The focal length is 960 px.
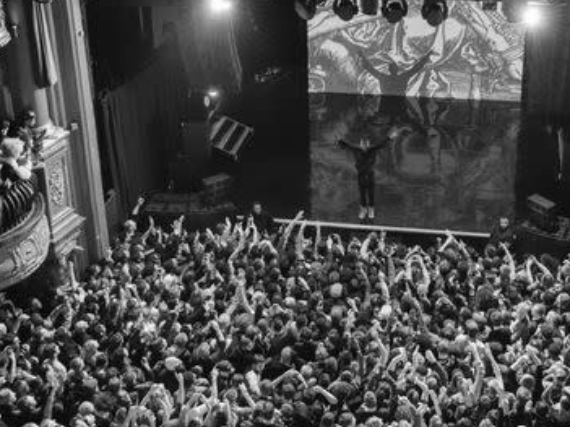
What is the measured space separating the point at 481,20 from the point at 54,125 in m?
7.77

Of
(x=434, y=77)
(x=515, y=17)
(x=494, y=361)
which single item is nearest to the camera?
(x=494, y=361)

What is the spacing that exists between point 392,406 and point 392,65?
986cm

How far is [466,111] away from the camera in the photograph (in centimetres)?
1855

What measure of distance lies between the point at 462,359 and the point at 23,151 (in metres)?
6.17

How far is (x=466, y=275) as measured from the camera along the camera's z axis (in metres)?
12.5

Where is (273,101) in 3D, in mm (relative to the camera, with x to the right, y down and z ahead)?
(-207, -2153, 18466)

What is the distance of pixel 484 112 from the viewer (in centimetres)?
1858

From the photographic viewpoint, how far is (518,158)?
1716cm

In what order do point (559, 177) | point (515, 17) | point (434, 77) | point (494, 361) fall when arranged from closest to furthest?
point (494, 361) → point (515, 17) → point (559, 177) → point (434, 77)

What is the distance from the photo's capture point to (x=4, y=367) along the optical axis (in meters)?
11.3

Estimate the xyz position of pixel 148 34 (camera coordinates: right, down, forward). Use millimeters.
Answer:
(-2298, -3038, 16477)

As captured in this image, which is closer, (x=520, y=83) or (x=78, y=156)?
(x=78, y=156)

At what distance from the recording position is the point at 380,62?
18.7m

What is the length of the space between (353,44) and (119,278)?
7.62m

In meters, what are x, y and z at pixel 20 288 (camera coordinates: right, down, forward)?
(-3.61, 1.01, 13.67)

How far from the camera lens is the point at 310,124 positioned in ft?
61.8

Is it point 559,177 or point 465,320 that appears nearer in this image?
point 465,320

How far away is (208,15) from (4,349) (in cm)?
776

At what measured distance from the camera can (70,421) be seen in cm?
1058

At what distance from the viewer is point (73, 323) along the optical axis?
11981 millimetres

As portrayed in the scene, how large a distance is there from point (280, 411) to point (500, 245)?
5182 millimetres

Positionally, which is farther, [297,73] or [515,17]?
[297,73]
